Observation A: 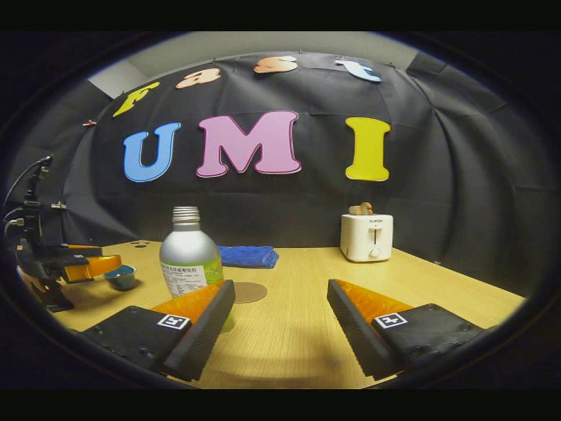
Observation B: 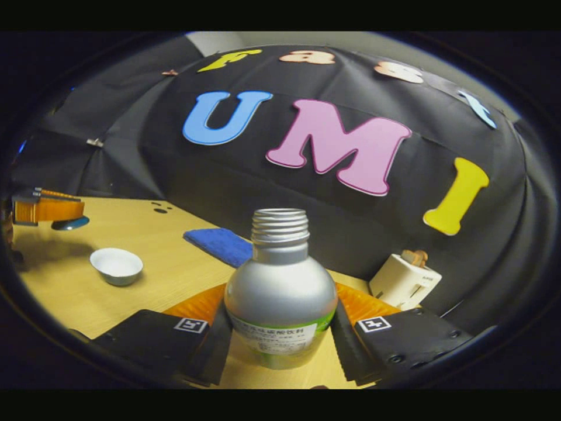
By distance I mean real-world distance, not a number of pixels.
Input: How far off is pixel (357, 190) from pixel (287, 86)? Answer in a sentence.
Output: It's about 0.450 m.
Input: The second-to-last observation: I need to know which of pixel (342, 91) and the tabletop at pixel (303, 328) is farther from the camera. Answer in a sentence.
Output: The more distant is pixel (342, 91).
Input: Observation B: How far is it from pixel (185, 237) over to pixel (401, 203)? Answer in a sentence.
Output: It comes to 0.621 m.
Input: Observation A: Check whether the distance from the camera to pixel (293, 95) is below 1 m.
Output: Yes.
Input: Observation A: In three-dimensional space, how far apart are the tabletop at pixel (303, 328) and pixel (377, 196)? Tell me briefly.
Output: Close to 0.565 m.
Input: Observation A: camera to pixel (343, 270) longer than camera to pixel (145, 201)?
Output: No.
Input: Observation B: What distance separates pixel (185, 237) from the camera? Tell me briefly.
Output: Estimated at 0.447 m.
